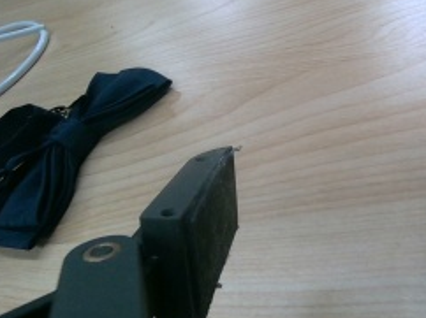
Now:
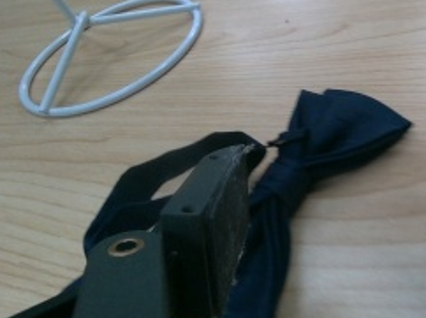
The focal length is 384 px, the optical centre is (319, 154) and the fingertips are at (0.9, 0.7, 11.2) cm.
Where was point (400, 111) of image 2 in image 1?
[165, 74]
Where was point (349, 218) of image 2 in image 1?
[120, 152]
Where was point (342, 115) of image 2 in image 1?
[121, 82]
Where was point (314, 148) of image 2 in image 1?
[94, 106]
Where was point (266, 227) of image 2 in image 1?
[44, 167]
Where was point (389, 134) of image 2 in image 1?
[149, 86]
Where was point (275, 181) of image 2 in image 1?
[58, 134]
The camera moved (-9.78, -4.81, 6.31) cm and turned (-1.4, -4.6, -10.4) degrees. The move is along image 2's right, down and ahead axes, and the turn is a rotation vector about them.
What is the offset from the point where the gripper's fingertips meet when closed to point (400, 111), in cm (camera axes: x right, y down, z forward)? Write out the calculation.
In image 1: (165, 74)
Lens distortion: small
With the camera's turn undone = (165, 74) rotated by (1.4, 4.6, 10.4) degrees = (216, 43)
Parallax in x = 216 - 400 = -184 px
Pixels from centre = 216 - 319 = -103 px
Depth = (focal length * move right - pixels from centre * move ahead) / parallax = (384 * (-9.78) - (-103) * 6.31) / (-184) = (-3755.52 - (-649.93)) / (-184) = -3105.59 / (-184) = 16.9 cm
Right of the camera = (x - centre x) * depth / focal length = (400 - 319) * 16.9 / 384 = 3.6 cm
Down from the camera = (y - centre y) * depth / focal length = (111 - 154) * 16.9 / 384 = -1.9 cm
Offset = (right, down, depth) - fingertips = (3.6, -1.9, 16.9) - (0.9, 0.7, 11.2) = (2.7, -2.6, 5.7) cm
Between the fingers? no
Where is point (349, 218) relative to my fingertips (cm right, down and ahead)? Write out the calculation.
In image 1: (120, 152)
Lens distortion: small
With the camera's turn undone = (120, 152) rotated by (1.4, 4.6, 10.4) degrees = (161, 111)
Parallax in x = 161 - 349 = -188 px
Pixels from centre = 161 - 319 = -158 px
Depth = (focal length * move right - pixels from centre * move ahead) / parallax = (384 * (-9.78) - (-158) * 6.31) / (-188) = (-3755.52 - (-996.98)) / (-188) = -2758.54 / (-188) = 14.7 cm
Right of the camera = (x - centre x) * depth / focal length = (349 - 319) * 14.7 / 384 = 1.1 cm
Down from the camera = (y - centre y) * depth / focal length = (218 - 154) * 14.7 / 384 = 2.4 cm
Offset = (right, down, depth) - fingertips = (1.1, 2.4, 14.7) - (0.9, 0.7, 11.2) = (0.2, 1.7, 3.5) cm
Between the fingers? no
